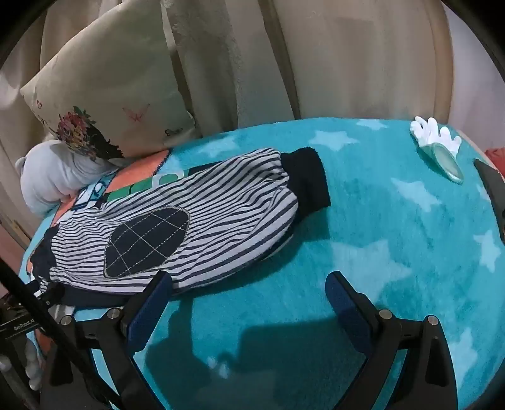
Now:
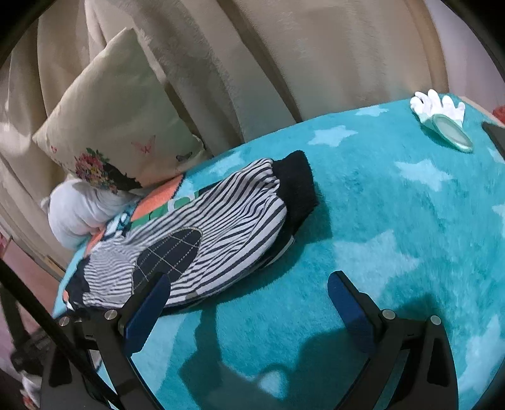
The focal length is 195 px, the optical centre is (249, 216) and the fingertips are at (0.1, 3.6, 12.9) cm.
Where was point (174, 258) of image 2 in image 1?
[156, 238]
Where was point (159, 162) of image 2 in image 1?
[147, 133]
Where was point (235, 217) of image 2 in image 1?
[230, 204]
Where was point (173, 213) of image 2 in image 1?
[157, 189]
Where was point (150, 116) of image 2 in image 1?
[149, 83]
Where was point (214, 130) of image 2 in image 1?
[209, 110]
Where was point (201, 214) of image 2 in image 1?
[189, 195]
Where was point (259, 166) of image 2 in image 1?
[267, 155]
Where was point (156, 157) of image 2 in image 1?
[145, 127]
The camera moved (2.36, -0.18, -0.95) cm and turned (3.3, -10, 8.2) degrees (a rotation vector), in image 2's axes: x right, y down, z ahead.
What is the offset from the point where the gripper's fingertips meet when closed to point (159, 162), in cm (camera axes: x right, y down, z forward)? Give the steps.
Same point in image 1: (147, 133)
Lens distortion: too large to triangulate
Estimated depth ~ 30.0 cm
Right of the camera ~ -15.5 cm
Down from the camera ~ -9.4 cm
Offset = (right, down, depth) - fingertips = (-15.5, -9.4, 30.0) - (0.1, 3.6, 12.9) = (-15.6, -13.0, 17.1) cm
If I closed now, would that point be between the fingertips? no
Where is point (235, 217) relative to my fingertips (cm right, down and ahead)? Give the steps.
Same point in image 1: (230, 204)
Lens distortion: small
Without the rotation = (230, 204) rotated by (-3.3, 10, -8.2) degrees = (263, 216)
Shift in x = 263 - 235 = 28 px
Pixels from centre = 263 - 249 = 14 px
Depth = (focal length * move right - pixels from centre * move ahead) / shift = (195 * 2.36 - 14 * (-0.95)) / 28 = (460.2 - (-13.3)) / 28 = 473.5 / 28 = 16.9 cm
Right of the camera = (x - centre x) * depth / focal length = (235 - 249) * 16.9 / 195 = -1.2 cm
Down from the camera = (y - centre y) * depth / focal length = (217 - 216) * 16.9 / 195 = 0.1 cm
Offset = (right, down, depth) - fingertips = (-1.2, 0.1, 16.9) - (0.1, 3.6, 12.9) = (-1.3, -3.5, 4.0) cm
If I closed now, would that point be between the fingertips? no
